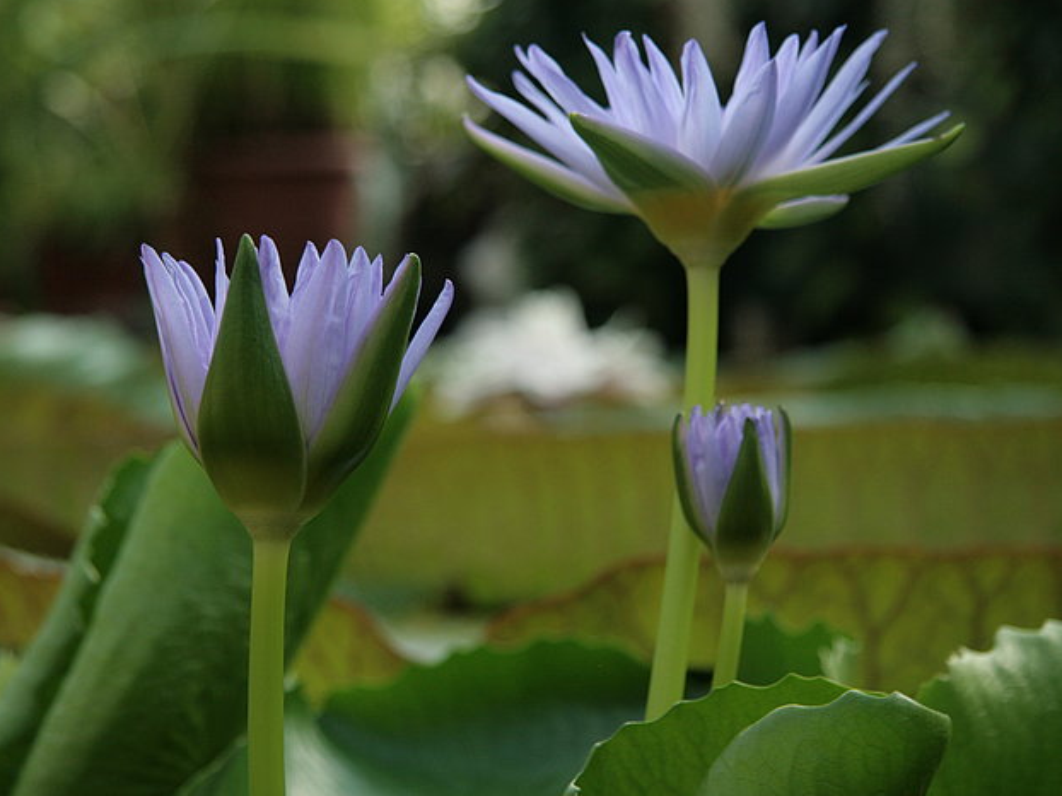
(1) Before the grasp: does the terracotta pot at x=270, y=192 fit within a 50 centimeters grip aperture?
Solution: Yes
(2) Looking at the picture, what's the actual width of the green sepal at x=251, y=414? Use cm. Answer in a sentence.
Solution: The true width of the green sepal at x=251, y=414 is 2.2 centimeters.
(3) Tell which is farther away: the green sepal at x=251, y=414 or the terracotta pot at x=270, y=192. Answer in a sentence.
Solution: Comparing how far the green sepal at x=251, y=414 and the terracotta pot at x=270, y=192 are from the camera, the farther is the terracotta pot.
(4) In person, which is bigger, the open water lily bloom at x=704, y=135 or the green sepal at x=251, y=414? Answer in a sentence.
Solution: Between the open water lily bloom at x=704, y=135 and the green sepal at x=251, y=414, the physically larger object is the open water lily bloom.
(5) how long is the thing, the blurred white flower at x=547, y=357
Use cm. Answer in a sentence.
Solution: The object referred to as the blurred white flower at x=547, y=357 is roughly 23.7 centimeters long.
